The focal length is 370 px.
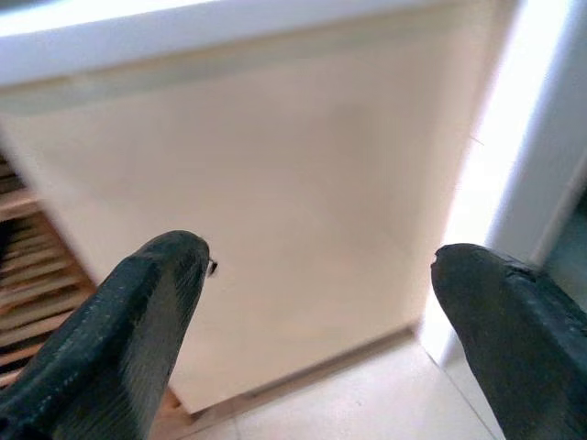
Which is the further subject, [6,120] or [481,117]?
[481,117]

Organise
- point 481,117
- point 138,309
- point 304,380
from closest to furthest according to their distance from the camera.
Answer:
point 138,309 < point 481,117 < point 304,380

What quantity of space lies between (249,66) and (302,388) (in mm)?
725

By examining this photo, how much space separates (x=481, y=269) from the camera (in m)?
0.08

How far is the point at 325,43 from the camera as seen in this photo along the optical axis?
0.36 metres

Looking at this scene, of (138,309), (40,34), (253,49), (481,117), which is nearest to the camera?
(138,309)

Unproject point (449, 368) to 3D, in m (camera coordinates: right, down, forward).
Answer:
(0.347, 0.340, 0.823)

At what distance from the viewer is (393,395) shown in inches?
31.68

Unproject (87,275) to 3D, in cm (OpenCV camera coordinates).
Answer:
(-25.5, 7.4, 45.5)

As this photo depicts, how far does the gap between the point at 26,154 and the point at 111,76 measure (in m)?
0.11

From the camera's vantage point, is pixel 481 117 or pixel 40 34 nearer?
pixel 40 34

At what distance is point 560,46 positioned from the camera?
1.368 feet

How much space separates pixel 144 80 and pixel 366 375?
76.6 cm

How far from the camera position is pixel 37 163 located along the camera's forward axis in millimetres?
334

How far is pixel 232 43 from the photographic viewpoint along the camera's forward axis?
0.32m

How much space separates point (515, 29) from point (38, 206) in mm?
566

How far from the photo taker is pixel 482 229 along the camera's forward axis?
0.59 m

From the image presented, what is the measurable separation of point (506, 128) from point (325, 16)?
0.31 metres

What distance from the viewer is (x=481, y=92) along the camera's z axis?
490 mm

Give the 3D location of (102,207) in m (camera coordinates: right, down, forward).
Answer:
(-0.199, -0.008, 0.382)

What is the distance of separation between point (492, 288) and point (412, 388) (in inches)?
33.38

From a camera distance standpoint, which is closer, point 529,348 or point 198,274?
point 529,348

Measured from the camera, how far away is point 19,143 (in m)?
0.32
